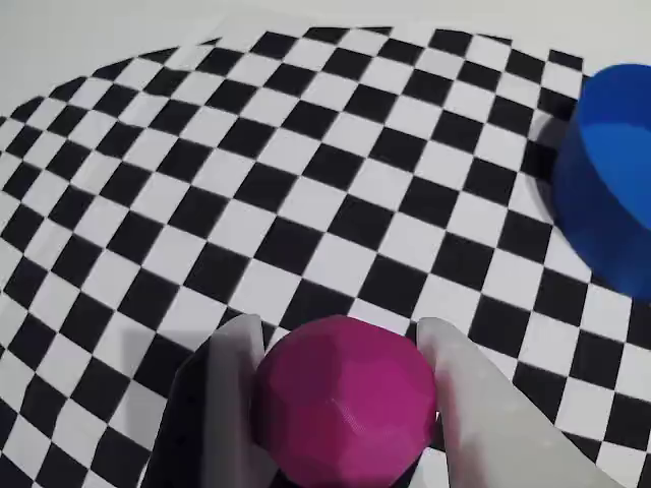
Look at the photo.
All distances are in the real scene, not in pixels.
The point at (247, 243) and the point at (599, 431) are 6in apart.
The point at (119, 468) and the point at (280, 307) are 3in apart.
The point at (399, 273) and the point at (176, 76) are 6in apart.
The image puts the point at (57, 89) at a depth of 10in.
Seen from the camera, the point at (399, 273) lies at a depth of 8in.
